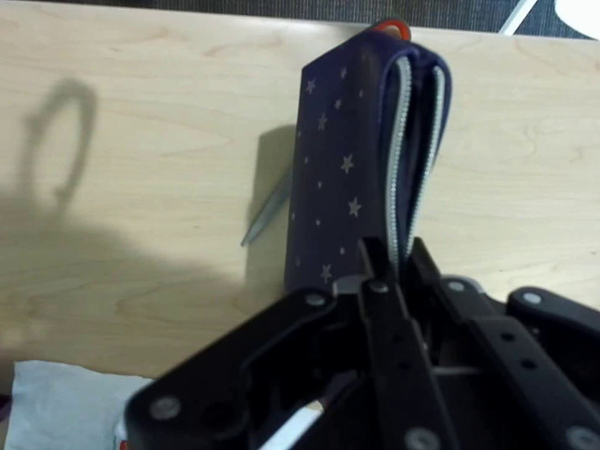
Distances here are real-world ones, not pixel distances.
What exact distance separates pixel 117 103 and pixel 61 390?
0.797 ft

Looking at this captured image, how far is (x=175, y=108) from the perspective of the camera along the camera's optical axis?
34.9cm

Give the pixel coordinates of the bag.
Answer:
(340, 169)

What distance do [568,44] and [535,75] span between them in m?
0.036

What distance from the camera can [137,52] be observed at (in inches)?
13.27

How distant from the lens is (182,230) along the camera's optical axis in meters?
0.373

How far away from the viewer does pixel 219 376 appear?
9.4cm

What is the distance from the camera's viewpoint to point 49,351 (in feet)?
1.260

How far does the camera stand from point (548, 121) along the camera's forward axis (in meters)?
0.386

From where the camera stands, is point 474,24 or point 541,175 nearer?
point 541,175

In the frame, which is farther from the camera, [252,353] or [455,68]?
[455,68]

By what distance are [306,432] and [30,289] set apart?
14.14 inches

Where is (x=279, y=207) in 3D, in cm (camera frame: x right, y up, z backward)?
(-1.7, 1.5, -37.7)

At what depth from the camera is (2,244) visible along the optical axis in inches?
14.12

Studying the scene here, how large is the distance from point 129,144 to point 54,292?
0.135 meters

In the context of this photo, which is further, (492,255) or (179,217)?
(492,255)

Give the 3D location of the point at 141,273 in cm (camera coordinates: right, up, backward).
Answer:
(-12.9, -4.0, -37.7)

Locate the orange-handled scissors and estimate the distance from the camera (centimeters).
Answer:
(272, 206), 37.6 centimeters

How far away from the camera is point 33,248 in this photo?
362 millimetres
